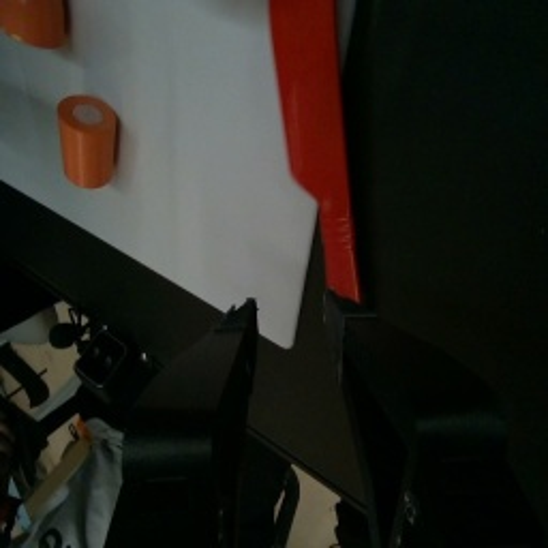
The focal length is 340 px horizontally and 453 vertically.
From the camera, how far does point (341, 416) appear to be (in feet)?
0.87

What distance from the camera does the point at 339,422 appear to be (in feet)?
0.88
